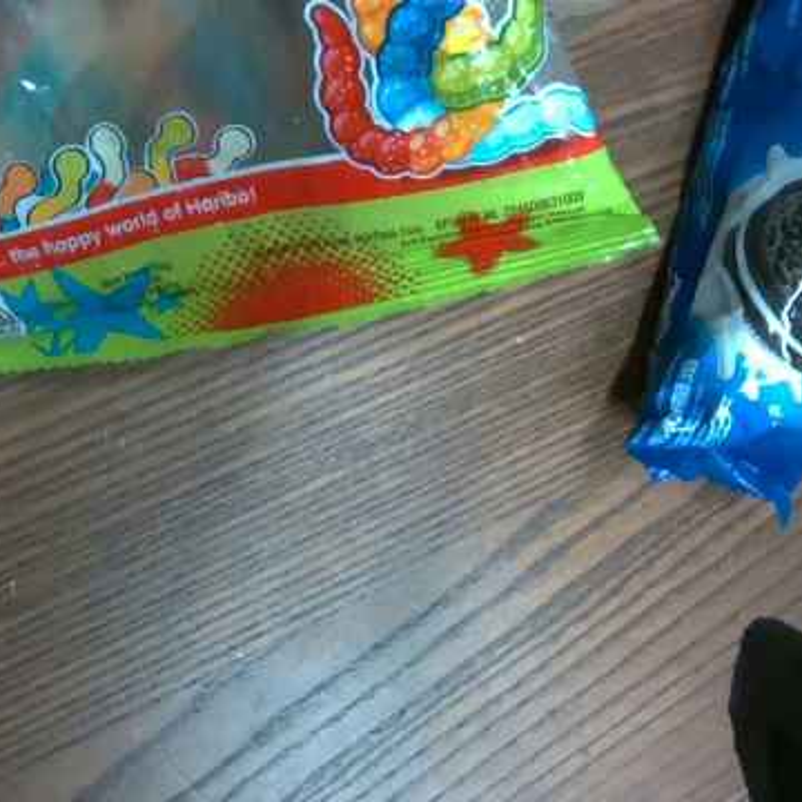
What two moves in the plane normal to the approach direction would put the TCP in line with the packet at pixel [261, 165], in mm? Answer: Left: 14 mm, up: 52 mm
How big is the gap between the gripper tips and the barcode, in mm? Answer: Roughly 110 mm
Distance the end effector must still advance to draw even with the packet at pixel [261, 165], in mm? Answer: Roughly 73 mm
